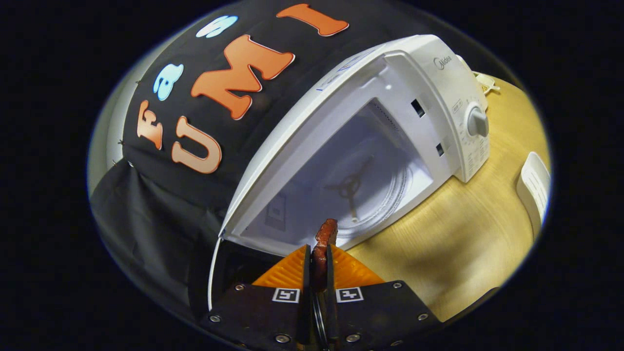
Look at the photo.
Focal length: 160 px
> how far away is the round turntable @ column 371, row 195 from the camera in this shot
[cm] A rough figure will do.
Roughly 30 centimetres
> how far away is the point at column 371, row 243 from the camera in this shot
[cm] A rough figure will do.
Roughly 28 centimetres
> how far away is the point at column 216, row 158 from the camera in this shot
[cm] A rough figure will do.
Roughly 61 centimetres
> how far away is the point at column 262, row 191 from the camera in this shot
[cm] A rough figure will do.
Roughly 17 centimetres
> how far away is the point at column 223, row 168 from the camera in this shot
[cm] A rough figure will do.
Roughly 66 centimetres
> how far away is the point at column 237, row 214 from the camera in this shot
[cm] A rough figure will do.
Roughly 19 centimetres
